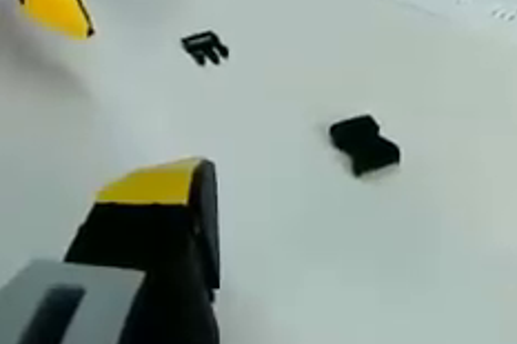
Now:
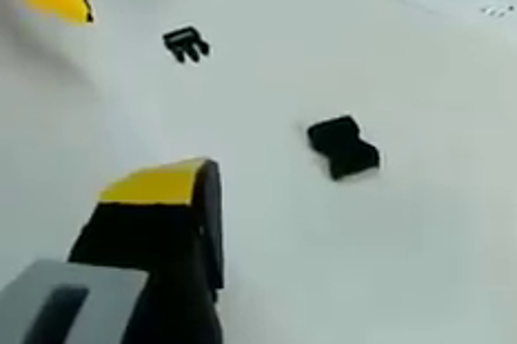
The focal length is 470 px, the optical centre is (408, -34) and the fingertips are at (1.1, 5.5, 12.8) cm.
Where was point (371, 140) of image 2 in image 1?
[391, 137]
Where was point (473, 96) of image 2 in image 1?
[484, 97]
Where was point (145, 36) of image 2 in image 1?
[154, 45]
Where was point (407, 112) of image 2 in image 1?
[421, 112]
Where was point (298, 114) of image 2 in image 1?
[317, 114]
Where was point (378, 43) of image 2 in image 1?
[390, 46]
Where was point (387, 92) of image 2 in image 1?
[398, 96]
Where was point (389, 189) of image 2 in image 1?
[406, 186]
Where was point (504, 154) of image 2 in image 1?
[515, 152]
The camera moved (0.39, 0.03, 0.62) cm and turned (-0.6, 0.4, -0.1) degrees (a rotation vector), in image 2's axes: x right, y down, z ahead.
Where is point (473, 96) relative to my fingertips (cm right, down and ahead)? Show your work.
Same point in image 1: (484, 97)
Lens distortion: small
With the camera's turn undone = (484, 97) rotated by (0.6, -0.4, 0.1) degrees = (480, 92)
Shift in x = 480 - 473 = 7 px, too small to triangulate
Estimated depth: about 21.1 cm
Right of the camera: about 3.0 cm
Down from the camera: about 6.0 cm
From the fingertips = (right, down, depth) - fingertips = (3.0, 6.0, 21.1) - (1.1, 5.5, 12.8) = (1.9, 0.5, 8.3) cm
Between the fingers? no
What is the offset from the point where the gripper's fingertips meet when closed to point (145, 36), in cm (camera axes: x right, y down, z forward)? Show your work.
Same point in image 1: (154, 45)
Lens distortion: too large to triangulate
Estimated depth: about 24.1 cm
Right of the camera: about -15.3 cm
Down from the camera: about 4.1 cm
From the fingertips = (right, down, depth) - fingertips = (-15.3, 4.1, 24.1) - (1.1, 5.5, 12.8) = (-16.4, -1.4, 11.3) cm
Between the fingers? no
